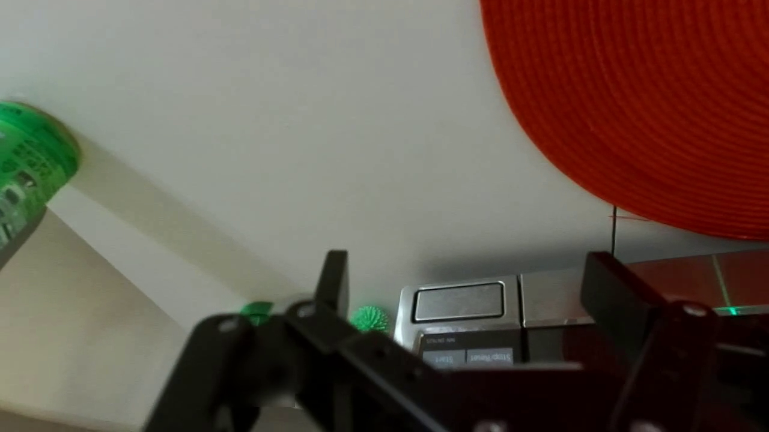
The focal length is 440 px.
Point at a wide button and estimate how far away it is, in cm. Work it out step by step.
Position in the image: (459, 302)
Endpoints: (414, 305), (503, 299)
Size in pixels = sqrt((503 - 414)^2 + (305 - 299)^2) = 89 px
Physical size: about 6.3 cm
Depth = focal length * physical size / size in pixels = 440 * 6.3 / 89 = 31.1 cm
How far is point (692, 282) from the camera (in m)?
0.257
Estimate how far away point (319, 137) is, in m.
0.282
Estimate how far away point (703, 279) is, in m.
0.257
